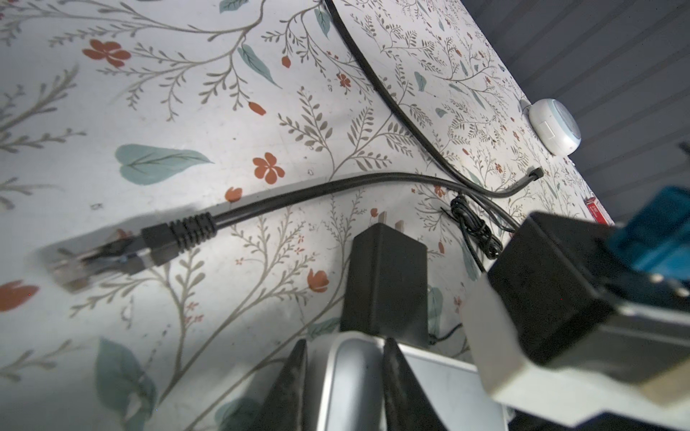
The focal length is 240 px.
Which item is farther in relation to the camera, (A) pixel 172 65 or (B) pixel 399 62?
(B) pixel 399 62

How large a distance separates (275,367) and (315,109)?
141 millimetres

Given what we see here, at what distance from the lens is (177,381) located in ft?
0.26

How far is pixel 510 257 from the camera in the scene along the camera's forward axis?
0.234ft

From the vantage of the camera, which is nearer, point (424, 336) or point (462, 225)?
point (424, 336)

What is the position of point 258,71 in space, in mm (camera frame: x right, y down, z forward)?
(-53, -83, 150)

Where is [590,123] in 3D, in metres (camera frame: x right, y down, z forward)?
(0.499, -0.177, 0.492)

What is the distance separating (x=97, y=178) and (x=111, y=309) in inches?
1.80

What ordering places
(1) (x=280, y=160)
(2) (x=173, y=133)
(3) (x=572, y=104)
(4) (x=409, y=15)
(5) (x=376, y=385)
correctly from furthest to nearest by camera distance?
1. (3) (x=572, y=104)
2. (4) (x=409, y=15)
3. (1) (x=280, y=160)
4. (2) (x=173, y=133)
5. (5) (x=376, y=385)

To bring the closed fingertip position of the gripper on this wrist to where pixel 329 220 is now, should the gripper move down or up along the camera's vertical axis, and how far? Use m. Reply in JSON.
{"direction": "up", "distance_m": 0.048}

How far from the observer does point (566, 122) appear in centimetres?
41.2

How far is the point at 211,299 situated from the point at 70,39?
0.12 m

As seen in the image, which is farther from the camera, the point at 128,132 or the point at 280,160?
the point at 280,160

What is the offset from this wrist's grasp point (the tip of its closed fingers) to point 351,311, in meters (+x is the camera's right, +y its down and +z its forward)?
(0.004, -0.010, 0.015)

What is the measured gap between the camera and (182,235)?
3.37 inches

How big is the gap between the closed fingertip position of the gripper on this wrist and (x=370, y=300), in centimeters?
2.2

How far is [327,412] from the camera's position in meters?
0.08

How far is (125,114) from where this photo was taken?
102 mm

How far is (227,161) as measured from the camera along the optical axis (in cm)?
11.8

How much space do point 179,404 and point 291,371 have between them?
39mm

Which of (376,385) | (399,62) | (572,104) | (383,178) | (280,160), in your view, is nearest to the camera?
(376,385)

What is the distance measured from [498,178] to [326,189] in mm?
239

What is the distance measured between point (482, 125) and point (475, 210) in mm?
150

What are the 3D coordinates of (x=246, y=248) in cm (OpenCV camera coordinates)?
(-4.4, 1.4, 10.8)

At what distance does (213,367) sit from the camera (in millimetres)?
87

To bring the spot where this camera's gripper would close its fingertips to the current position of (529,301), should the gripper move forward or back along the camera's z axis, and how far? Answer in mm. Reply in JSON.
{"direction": "back", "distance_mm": 32}

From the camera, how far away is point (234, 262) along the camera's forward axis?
103mm
